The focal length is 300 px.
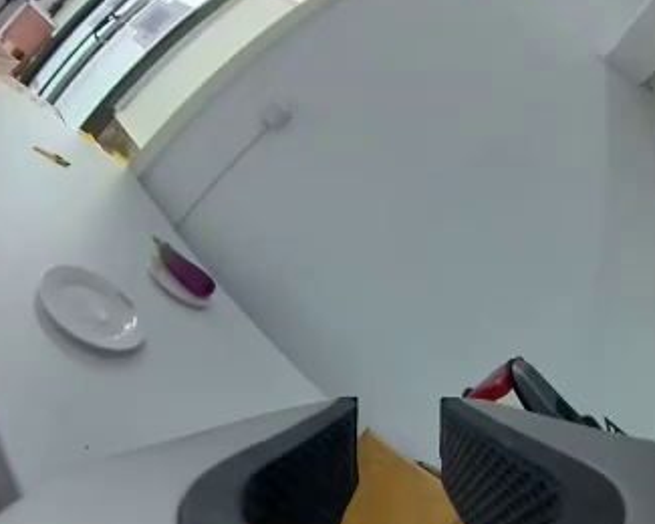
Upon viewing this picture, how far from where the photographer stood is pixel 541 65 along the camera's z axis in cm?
86.7

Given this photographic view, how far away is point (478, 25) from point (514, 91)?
36.9 centimetres

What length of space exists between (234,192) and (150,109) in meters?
1.16

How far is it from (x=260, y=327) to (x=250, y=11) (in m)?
1.94

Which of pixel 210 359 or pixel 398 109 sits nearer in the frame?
pixel 210 359

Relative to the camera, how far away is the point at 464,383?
0.79m

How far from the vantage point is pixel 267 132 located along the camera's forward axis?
3.397 feet

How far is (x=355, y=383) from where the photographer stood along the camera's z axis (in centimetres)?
85.5

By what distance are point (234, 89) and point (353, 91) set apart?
46.5 cm

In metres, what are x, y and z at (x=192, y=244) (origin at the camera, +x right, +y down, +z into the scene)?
(-0.458, -0.056, 1.026)

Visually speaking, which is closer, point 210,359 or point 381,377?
point 210,359

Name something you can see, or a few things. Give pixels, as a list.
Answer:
- plate (89, 309)

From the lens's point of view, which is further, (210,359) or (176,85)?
(176,85)

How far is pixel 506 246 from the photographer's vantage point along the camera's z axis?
81.7 centimetres

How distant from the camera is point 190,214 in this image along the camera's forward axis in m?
1.04

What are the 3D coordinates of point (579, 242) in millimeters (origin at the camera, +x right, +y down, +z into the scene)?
(806, -62, 765)

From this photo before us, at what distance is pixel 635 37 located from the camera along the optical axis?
0.61m

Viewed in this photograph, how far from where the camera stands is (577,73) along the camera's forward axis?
832mm
